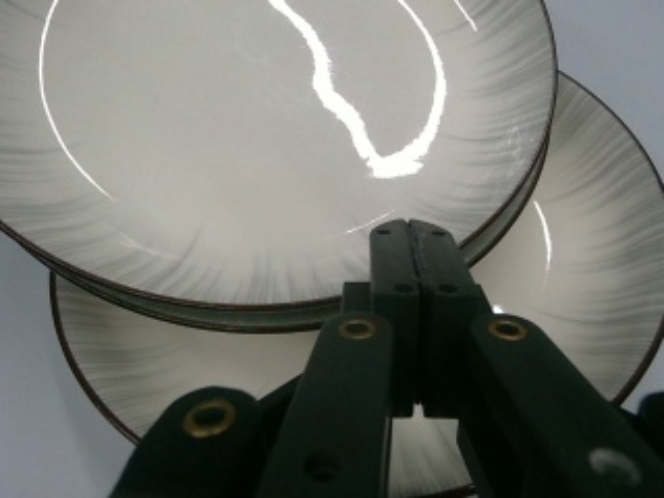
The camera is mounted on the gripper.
sensor-to-top plate at 245,135 distance: 17.3 cm
distance from camera to the point at 609,243: 12.6 cm
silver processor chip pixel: Not in this picture
